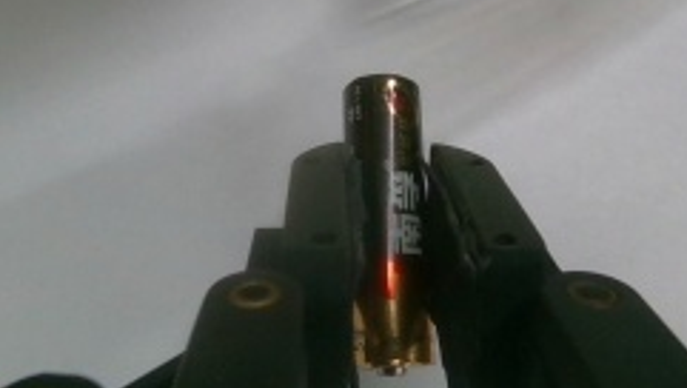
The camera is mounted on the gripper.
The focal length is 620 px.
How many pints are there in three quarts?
Six pints

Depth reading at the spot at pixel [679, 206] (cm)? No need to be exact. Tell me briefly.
The distance from the camera to the spot at pixel [679, 206] is 18 centimetres.

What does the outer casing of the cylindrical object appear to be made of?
Apparently metal

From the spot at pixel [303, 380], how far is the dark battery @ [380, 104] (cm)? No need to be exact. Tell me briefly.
The distance of the spot at pixel [303, 380] from the dark battery @ [380, 104] is about 4 centimetres.

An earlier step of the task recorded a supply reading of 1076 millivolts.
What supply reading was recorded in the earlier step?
1076 millivolts

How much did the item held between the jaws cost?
The photo cannot show its price.

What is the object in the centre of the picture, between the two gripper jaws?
A battery

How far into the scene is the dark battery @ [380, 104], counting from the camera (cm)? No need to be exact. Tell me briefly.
The dark battery @ [380, 104] lies at roughly 9 centimetres from the camera.

